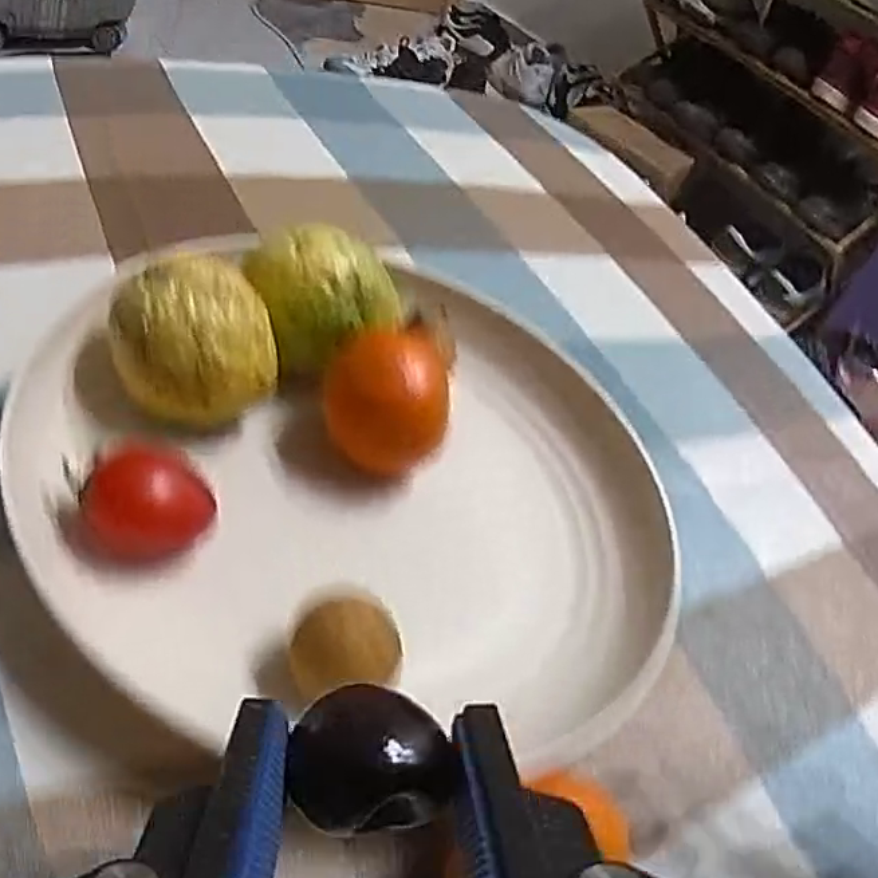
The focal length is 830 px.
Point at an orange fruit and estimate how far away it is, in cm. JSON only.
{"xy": [385, 397], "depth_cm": 25.2}
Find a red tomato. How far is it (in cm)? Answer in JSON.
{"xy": [144, 500], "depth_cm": 21.4}
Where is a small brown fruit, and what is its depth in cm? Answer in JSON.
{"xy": [345, 644], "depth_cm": 20.2}
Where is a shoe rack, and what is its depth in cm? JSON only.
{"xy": [833, 35], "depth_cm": 129.1}
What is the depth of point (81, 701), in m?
0.202
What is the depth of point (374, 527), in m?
0.264
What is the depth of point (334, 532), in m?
0.257
